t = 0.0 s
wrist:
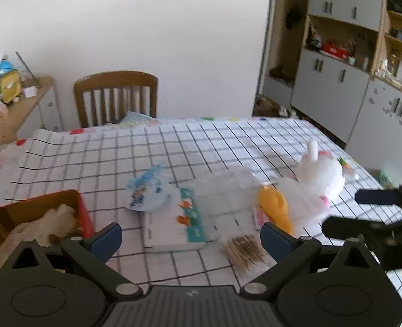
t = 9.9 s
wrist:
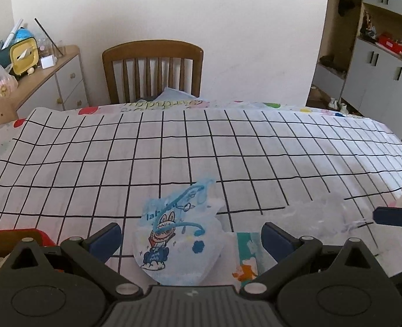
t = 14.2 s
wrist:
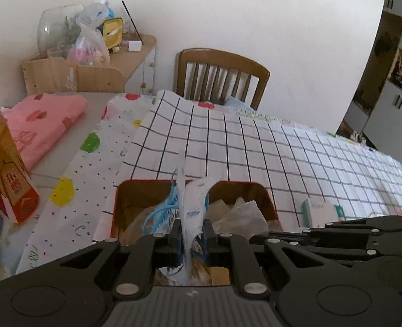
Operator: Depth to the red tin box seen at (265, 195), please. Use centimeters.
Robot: 26.2
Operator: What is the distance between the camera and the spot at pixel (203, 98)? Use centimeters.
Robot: 112.3
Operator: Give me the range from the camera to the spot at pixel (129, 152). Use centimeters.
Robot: 35.0
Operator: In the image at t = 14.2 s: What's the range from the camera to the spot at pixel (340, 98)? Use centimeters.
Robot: 117.1
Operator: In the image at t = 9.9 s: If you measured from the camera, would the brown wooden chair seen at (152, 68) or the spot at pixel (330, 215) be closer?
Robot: spot at pixel (330, 215)
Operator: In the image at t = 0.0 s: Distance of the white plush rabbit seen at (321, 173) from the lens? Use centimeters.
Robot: 36.6
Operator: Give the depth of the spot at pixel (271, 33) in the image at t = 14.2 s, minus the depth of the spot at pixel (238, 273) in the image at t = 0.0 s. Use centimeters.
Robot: 67.4
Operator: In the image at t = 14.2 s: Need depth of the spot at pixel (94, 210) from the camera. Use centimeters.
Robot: 26.5
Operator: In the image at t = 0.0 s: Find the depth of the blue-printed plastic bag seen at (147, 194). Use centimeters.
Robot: 33.0
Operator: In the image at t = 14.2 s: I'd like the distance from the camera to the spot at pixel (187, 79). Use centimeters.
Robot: 108.4
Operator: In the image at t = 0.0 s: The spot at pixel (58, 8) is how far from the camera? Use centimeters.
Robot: 70.0
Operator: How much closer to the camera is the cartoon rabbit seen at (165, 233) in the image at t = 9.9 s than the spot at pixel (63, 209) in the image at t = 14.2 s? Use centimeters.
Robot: 6.3
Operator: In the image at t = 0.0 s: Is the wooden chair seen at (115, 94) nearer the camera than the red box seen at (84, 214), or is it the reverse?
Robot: red box
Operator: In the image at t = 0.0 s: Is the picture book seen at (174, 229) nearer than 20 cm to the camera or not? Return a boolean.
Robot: False
